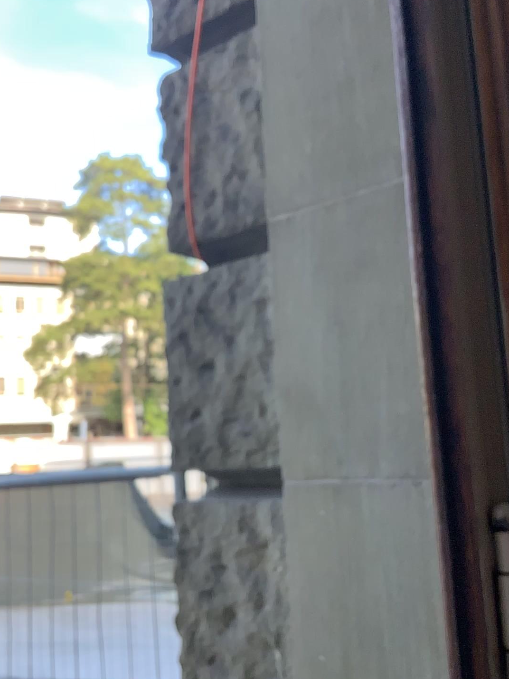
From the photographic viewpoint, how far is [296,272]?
57.8 inches

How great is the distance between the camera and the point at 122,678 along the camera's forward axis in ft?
7.08

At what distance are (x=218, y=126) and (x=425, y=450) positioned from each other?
0.89 m

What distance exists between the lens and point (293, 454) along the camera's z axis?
1.44 metres

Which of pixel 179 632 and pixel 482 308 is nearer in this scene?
pixel 482 308

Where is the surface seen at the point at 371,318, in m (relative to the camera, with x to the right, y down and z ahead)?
(0.20, -0.04, 1.35)

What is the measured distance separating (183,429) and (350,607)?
0.57m

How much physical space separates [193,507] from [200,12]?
114 centimetres

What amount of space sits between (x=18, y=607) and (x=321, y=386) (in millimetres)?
1529

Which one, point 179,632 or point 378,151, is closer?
point 378,151

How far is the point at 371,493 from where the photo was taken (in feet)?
4.33

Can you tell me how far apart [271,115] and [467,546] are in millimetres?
931

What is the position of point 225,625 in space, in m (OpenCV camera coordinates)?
(-0.06, 0.60, 1.61)

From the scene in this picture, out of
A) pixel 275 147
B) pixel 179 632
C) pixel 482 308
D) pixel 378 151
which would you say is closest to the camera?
pixel 482 308

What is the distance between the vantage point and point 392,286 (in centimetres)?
133

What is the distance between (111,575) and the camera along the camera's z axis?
2236mm

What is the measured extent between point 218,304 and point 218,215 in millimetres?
202

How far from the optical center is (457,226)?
1.09m

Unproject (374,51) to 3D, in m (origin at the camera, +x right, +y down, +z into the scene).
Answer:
(0.22, -0.52, 1.41)

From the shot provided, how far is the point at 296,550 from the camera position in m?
1.45

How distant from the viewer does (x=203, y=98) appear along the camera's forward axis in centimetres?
178

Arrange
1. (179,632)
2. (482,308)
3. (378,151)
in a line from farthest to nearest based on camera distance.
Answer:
1. (179,632)
2. (378,151)
3. (482,308)
